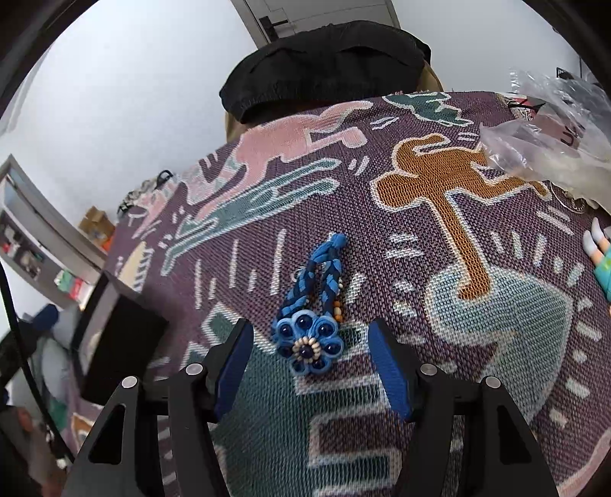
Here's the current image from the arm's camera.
* **sensor-to-point at <425, 187> distance:** 173 millimetres
* **camera depth of the point at <182, 289>:** 212 millimetres
* **distance between the point at <182, 289> and the point at <298, 108>:** 439 millimetres
* **the point at <330, 94> camera distance:** 404 millimetres
* **the point at <425, 187> to the point at <173, 188> dist:** 394 millimetres
* **lens-to-point at <173, 188> distance:** 358 millimetres
